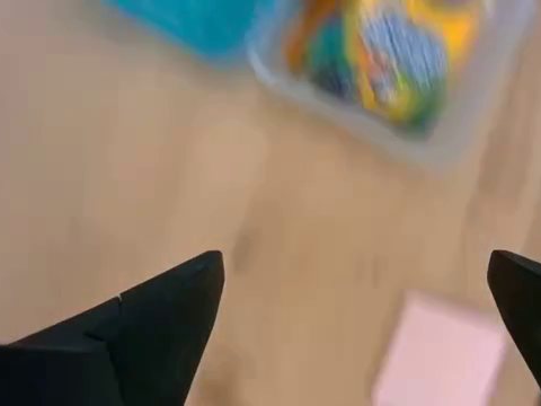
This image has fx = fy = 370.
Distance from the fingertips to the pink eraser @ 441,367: 15.2 centimetres.
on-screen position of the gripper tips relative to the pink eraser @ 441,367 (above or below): Above.
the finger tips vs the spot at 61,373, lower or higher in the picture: Higher.
